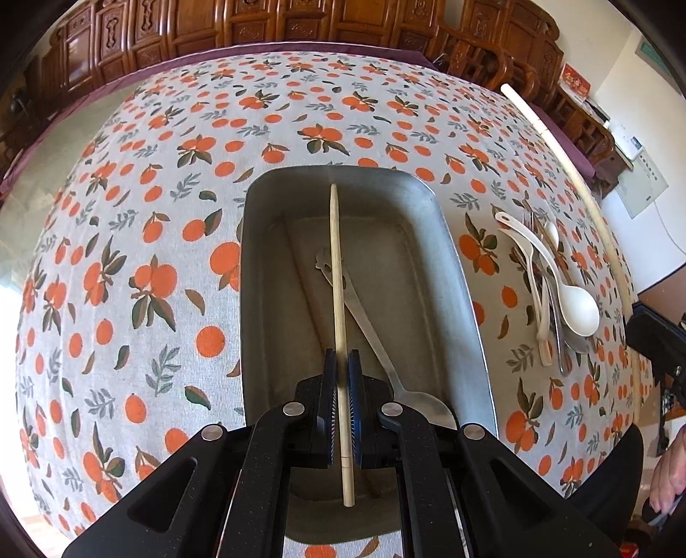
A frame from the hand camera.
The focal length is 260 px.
the point at (415, 139) distance to camera = 27.5 cm
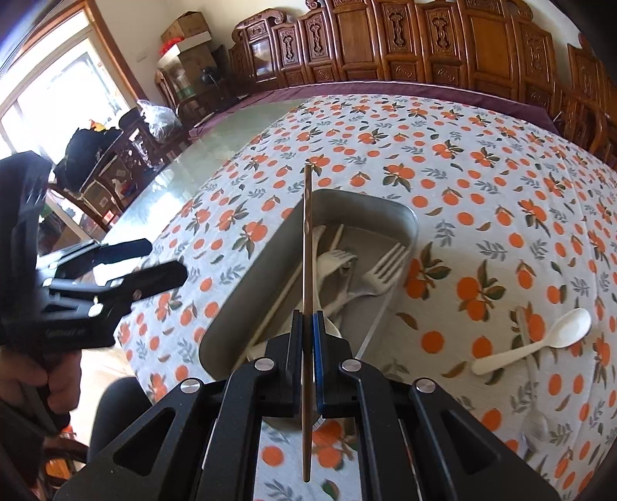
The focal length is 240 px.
the point at (144, 341) distance to camera = 26.8 cm
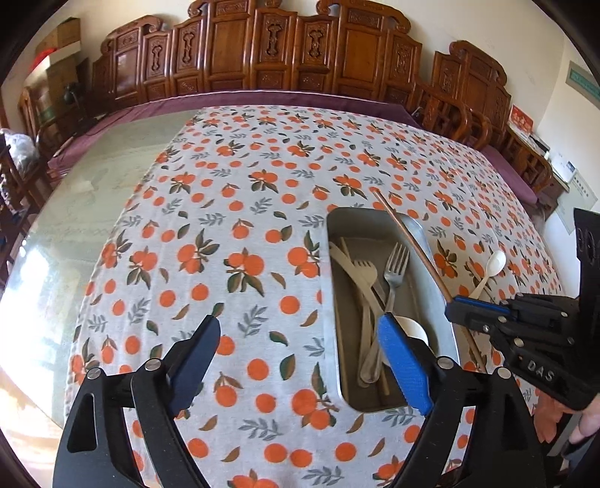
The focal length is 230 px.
the point at (227, 324) distance to camera = 22.2 cm
